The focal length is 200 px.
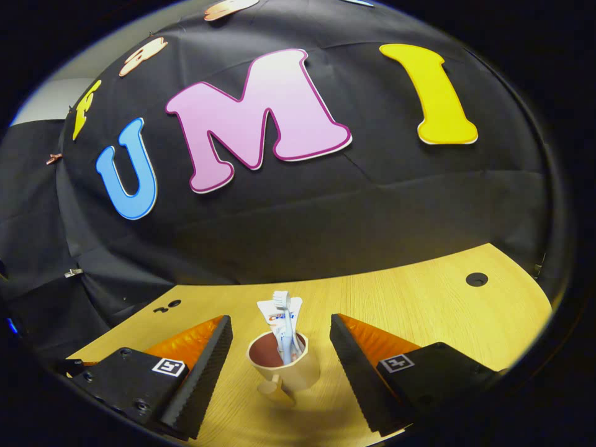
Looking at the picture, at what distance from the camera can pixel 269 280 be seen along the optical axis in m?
0.52

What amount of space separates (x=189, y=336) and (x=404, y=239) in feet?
1.40

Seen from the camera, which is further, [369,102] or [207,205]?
[207,205]

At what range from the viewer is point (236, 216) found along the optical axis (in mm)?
428

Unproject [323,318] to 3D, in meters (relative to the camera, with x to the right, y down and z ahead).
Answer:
(0.051, 0.199, 0.334)

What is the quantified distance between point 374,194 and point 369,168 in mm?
56

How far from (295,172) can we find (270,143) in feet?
0.26

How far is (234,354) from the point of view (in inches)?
10.70

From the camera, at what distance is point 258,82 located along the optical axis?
29.3 centimetres

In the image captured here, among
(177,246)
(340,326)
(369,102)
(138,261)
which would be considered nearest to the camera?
(340,326)

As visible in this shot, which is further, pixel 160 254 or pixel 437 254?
pixel 160 254

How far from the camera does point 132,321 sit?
1.350 feet

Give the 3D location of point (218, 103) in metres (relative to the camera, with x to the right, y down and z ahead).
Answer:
(-0.152, -0.280, 0.315)

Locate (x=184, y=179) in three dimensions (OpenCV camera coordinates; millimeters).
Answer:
(-257, -117, 396)

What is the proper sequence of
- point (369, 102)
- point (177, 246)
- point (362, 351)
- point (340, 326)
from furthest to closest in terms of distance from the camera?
1. point (177, 246)
2. point (369, 102)
3. point (340, 326)
4. point (362, 351)

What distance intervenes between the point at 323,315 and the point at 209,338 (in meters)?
0.30

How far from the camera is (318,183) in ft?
1.21

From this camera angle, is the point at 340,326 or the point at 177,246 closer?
the point at 340,326

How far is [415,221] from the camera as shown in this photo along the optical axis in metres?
0.37

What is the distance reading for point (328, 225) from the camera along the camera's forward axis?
40.7 centimetres

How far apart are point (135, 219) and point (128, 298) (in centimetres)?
48.5

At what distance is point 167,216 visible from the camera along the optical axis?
17.82 inches

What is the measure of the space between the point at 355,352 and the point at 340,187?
0.33m
